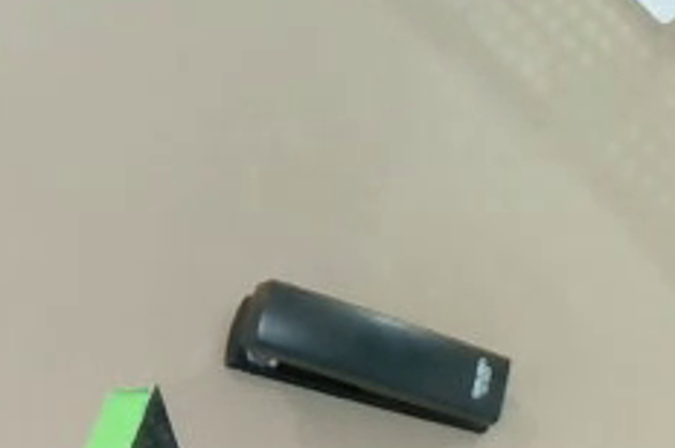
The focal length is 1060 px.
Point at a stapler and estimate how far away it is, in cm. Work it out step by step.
Pixel: (368, 359)
Edges: (232, 318), (504, 396)
Size in the image = √((504 − 232)² + (396 − 318)²) = 283 px
Real size ≈ 11.7 cm
Depth = focal length × real size ÷ size in the image = 1060 × 11.7 ÷ 283 = 43.8 cm
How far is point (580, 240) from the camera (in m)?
0.499
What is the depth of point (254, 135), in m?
0.498
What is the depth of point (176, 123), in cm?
49.4
